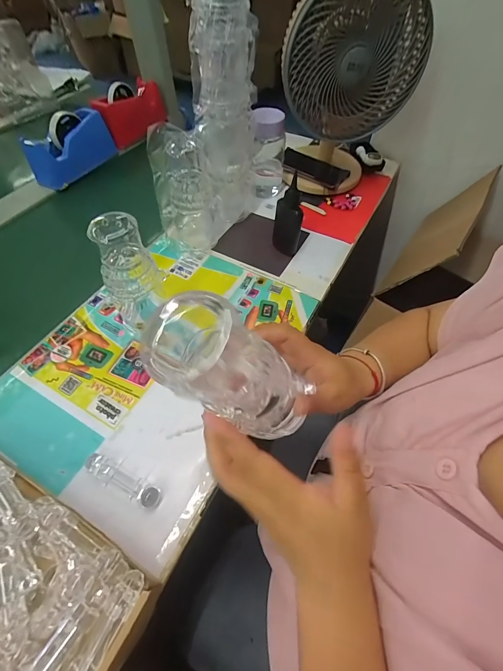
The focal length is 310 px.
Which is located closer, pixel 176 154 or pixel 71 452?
pixel 71 452

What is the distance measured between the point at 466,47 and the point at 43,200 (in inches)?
32.13

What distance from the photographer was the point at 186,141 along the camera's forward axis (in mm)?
444

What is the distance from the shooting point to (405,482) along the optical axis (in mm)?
248

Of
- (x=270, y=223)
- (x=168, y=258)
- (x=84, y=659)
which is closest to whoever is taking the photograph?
(x=84, y=659)

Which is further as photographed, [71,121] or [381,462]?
[71,121]

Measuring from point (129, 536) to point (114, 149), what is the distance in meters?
0.82

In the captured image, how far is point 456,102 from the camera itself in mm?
575

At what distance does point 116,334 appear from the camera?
1.570 feet

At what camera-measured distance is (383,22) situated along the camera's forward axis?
0.52 m

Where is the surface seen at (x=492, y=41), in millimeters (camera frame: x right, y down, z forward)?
(344, -420, 442)

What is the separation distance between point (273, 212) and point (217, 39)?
29.5 cm

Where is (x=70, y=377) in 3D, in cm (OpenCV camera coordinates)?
(-25.2, 5.8, 43.3)

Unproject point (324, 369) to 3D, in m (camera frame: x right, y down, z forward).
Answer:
(0.064, 0.029, 0.275)

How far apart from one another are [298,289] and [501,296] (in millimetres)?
304

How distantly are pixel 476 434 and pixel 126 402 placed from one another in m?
0.38

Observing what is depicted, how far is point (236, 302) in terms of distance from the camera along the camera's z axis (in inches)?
20.50

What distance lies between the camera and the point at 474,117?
2.049 feet

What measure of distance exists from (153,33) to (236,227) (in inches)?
21.34

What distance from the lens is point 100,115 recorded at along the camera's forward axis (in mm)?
699

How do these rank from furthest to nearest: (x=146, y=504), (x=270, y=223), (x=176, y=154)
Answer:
(x=270, y=223)
(x=176, y=154)
(x=146, y=504)

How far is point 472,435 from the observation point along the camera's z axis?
0.23 meters

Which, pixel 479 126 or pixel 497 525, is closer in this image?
pixel 497 525
